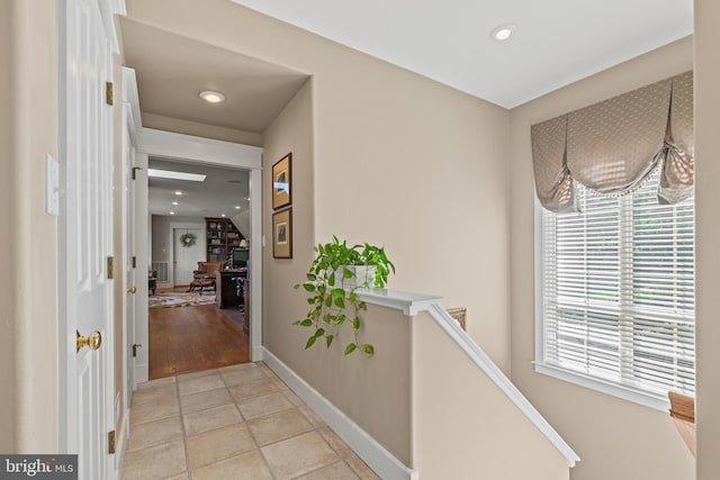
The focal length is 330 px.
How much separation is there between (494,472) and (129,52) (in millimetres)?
3256

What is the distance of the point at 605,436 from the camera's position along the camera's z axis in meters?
2.78

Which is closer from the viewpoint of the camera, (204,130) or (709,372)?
(709,372)

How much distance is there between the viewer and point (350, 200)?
97.0 inches

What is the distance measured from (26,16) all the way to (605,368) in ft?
12.7

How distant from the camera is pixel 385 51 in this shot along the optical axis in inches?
100

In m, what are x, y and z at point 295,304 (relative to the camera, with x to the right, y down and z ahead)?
(-0.51, 0.51, 2.59)

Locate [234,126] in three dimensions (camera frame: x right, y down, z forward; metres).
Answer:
(-1.23, -1.12, 3.21)

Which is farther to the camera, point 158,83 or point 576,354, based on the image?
point 576,354

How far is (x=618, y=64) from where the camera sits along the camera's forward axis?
8.93ft

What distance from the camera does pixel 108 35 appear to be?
1.50 m

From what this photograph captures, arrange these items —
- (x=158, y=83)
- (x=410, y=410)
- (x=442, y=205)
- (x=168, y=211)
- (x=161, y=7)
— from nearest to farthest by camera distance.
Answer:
(x=410, y=410) < (x=161, y=7) < (x=158, y=83) < (x=442, y=205) < (x=168, y=211)

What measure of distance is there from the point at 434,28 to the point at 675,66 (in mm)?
1811

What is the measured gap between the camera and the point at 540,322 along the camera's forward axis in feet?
10.8

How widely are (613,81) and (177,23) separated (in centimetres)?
331

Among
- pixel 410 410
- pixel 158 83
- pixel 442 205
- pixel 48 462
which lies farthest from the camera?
pixel 442 205

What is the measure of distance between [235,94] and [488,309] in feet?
10.2

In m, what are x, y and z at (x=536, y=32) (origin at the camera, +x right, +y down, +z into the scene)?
(1.28, -1.51, 2.37)

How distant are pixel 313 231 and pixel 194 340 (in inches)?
112

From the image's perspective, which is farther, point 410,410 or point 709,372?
point 410,410

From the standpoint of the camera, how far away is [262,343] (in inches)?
129

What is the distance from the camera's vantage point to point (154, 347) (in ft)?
12.2

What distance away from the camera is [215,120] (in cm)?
308
